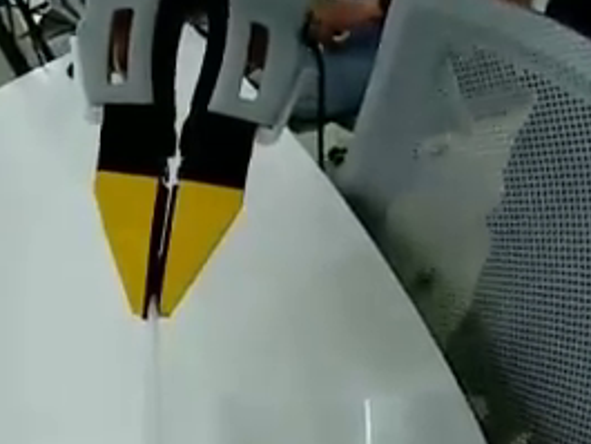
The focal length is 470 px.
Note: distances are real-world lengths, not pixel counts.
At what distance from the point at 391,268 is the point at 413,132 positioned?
91 millimetres

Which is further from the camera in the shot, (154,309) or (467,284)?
(467,284)

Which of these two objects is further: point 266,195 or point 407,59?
point 266,195

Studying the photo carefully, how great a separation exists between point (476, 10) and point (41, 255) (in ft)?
1.23

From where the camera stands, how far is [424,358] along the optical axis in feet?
0.85

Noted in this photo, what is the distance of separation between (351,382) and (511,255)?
0.12 metres

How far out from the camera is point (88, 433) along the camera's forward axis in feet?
0.79

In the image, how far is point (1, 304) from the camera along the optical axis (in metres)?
0.32

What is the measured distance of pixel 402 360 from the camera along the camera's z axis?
261 millimetres

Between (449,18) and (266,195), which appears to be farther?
(266,195)

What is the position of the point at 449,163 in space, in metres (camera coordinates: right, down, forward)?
(0.101, -0.039, 0.292)

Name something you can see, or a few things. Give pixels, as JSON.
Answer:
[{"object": "clear plastic zip bag", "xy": [157, 420]}]

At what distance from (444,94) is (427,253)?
10.4 cm

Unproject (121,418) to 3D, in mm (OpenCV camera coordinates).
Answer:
(-99, 116, 246)

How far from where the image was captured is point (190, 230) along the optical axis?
0.547ft

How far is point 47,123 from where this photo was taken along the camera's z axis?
1.688ft

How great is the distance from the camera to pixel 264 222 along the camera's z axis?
13.65 inches

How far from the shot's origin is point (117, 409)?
25.1 cm
